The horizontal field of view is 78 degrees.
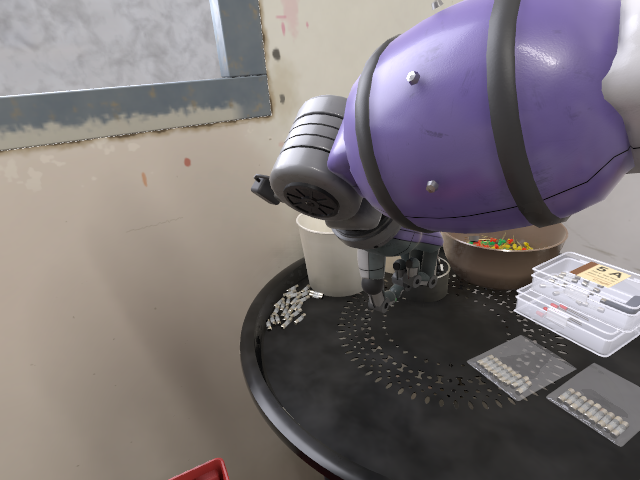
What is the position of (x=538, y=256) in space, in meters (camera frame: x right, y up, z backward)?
(0.255, -0.019, -0.459)

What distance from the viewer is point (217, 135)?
513 millimetres

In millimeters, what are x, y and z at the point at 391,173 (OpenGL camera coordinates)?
(34, 32, -190)

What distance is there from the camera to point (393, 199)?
0.659ft

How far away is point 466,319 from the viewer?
46.5cm

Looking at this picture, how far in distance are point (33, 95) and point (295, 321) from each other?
0.370m

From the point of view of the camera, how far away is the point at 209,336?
0.604 metres

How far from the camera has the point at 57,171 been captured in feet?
1.440

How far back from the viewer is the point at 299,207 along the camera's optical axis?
28.9 cm

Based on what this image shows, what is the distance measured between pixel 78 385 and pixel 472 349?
1.655 ft

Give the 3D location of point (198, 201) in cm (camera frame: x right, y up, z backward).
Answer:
(-16.3, 5.2, -52.8)

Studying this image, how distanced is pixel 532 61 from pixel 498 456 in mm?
290

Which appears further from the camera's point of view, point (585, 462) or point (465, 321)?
point (465, 321)

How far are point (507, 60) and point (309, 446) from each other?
28.4cm

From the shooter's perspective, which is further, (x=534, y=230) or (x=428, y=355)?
(x=534, y=230)

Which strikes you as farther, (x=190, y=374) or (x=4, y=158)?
(x=190, y=374)

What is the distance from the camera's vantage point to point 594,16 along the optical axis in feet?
0.471

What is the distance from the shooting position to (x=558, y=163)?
15.0cm

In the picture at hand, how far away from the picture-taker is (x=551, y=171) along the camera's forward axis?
0.153 meters

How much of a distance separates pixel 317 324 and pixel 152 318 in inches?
9.54

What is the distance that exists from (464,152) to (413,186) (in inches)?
1.19

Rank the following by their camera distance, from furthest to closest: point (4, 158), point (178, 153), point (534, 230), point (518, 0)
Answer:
point (534, 230)
point (178, 153)
point (4, 158)
point (518, 0)

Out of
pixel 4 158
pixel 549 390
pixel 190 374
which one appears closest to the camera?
pixel 549 390
